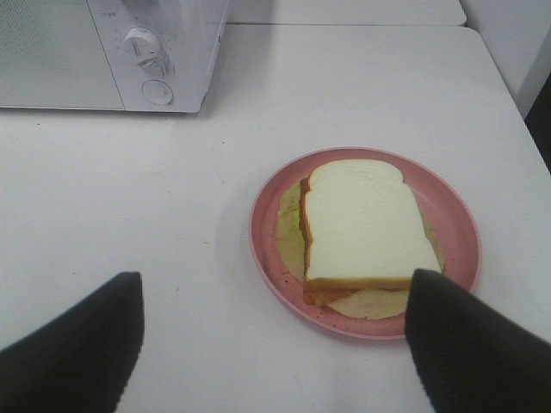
**Question:** In gripper-forward terms, how far away is the pink plate @ (271, 249) from the tips?
A: 26.1 centimeters
B: 18.4 centimeters
**Answer:** A

